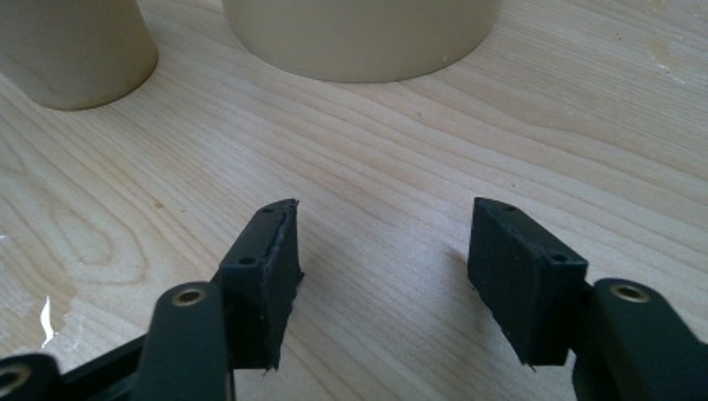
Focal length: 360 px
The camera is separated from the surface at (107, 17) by 5 in.
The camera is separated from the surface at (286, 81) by 6 in.
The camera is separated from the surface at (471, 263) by 4 in.
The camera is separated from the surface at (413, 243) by 4 in.
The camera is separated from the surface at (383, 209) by 5 in.
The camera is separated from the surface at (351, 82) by 6 in.
